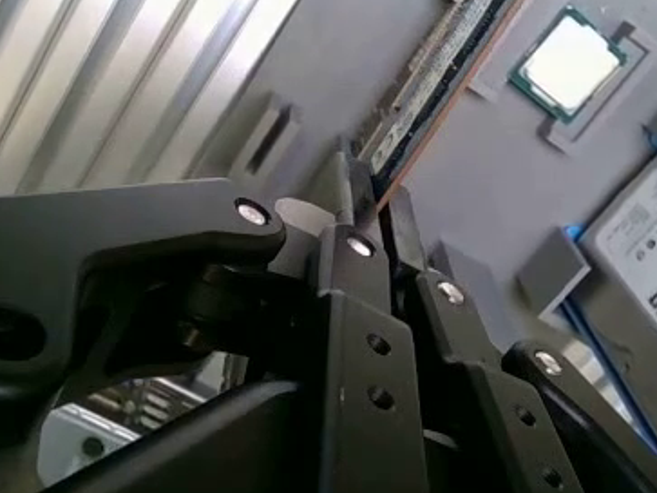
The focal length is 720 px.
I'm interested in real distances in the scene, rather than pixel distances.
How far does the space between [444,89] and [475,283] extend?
206 millimetres

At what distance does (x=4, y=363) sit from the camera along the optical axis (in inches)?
2.51

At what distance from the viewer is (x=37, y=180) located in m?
0.332

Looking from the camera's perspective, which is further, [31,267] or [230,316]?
[230,316]

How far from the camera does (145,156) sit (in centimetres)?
32.7

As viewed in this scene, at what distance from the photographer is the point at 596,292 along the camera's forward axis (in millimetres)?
314

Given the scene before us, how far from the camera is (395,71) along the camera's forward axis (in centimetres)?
30.5

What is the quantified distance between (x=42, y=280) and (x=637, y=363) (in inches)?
10.00

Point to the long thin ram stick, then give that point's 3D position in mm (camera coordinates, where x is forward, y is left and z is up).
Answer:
[478, 29], at (135, -29, 41)

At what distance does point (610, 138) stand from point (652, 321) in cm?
8.9

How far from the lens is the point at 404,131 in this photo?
141mm

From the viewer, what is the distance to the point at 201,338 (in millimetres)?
109

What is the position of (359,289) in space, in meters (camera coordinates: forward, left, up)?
(0.108, -0.005, -0.006)

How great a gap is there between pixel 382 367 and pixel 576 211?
277 mm

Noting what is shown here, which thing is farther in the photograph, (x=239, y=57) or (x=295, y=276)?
(x=239, y=57)

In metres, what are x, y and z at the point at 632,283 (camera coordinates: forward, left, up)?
(0.297, -0.127, -0.015)

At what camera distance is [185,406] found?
0.371 m

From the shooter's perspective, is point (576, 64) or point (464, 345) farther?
point (576, 64)
